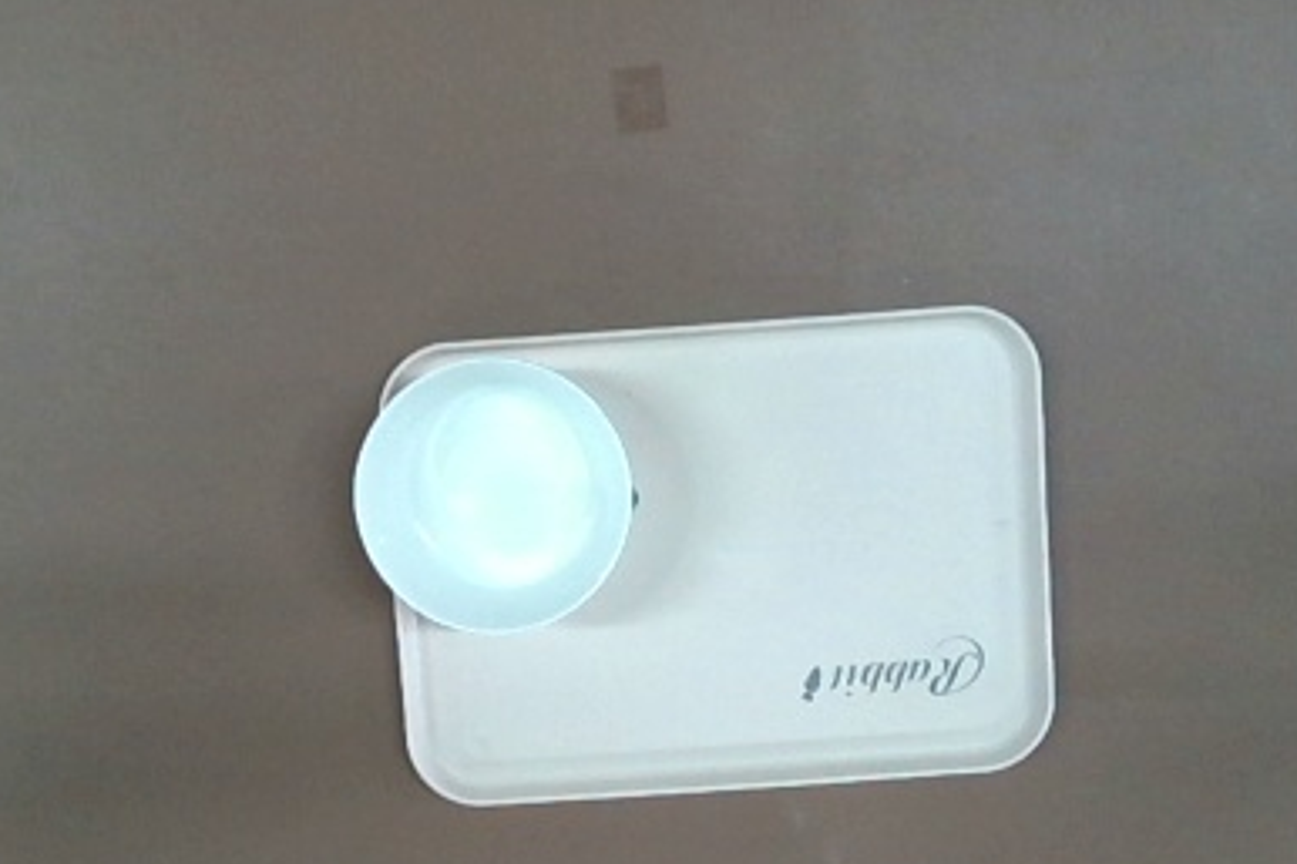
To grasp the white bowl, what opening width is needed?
12.0 cm
